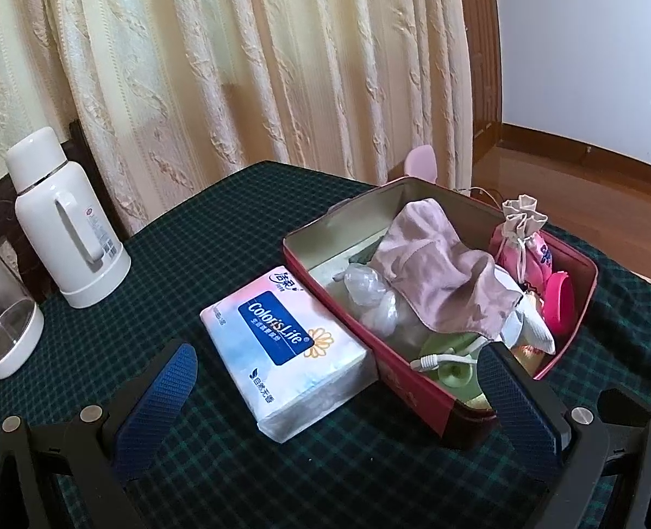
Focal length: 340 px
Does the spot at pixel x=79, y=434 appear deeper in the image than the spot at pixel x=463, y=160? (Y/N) N
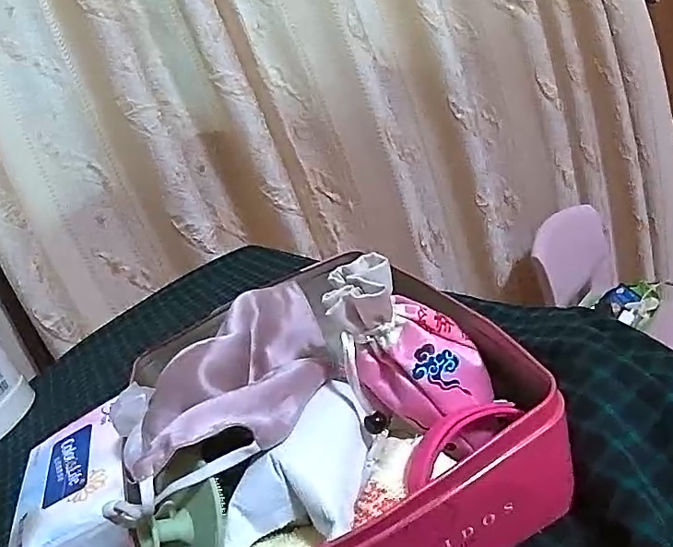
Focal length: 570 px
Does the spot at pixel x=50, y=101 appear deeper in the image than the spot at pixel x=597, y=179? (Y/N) N
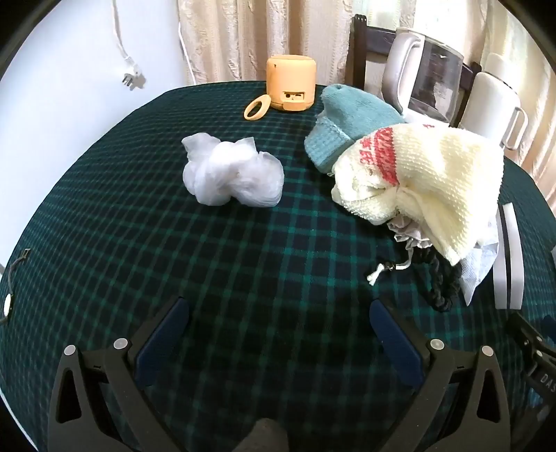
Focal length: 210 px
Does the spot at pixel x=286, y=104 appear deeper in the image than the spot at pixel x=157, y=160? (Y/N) Y
